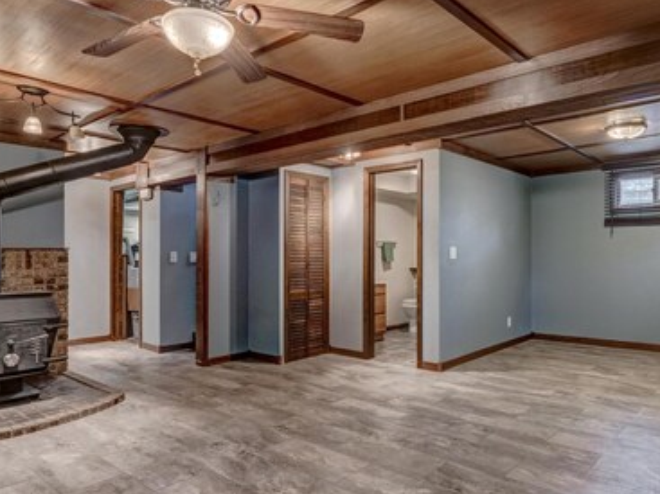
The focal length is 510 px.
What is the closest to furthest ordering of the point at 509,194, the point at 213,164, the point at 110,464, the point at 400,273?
the point at 110,464 → the point at 213,164 → the point at 509,194 → the point at 400,273

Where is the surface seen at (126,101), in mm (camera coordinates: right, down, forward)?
(-1515, -1090, 3905)

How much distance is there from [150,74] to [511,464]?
10.7 ft

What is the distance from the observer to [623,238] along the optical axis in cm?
637

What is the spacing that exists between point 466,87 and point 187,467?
289 centimetres

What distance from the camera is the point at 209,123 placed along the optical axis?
4.48 meters

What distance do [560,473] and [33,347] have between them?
384 cm

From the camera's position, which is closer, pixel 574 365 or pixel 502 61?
pixel 502 61

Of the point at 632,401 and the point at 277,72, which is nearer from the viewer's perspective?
the point at 277,72

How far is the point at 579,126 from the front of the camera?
4659mm

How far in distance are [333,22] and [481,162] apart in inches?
166

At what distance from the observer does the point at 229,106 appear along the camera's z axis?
4.00m

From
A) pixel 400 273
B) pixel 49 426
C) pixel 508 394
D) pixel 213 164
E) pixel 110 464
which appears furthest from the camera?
pixel 400 273

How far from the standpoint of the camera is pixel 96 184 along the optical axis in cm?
700

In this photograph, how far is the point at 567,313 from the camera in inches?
268

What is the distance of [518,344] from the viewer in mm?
6637

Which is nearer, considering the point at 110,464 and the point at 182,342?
the point at 110,464

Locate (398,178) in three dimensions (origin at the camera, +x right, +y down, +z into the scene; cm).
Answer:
(104, -102, 763)

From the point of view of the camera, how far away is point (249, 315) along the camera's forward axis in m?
6.12

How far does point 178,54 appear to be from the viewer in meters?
3.02

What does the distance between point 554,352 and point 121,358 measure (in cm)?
518

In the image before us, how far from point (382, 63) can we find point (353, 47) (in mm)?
301

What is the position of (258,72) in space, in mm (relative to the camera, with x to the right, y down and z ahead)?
(-351, -864, 2567)
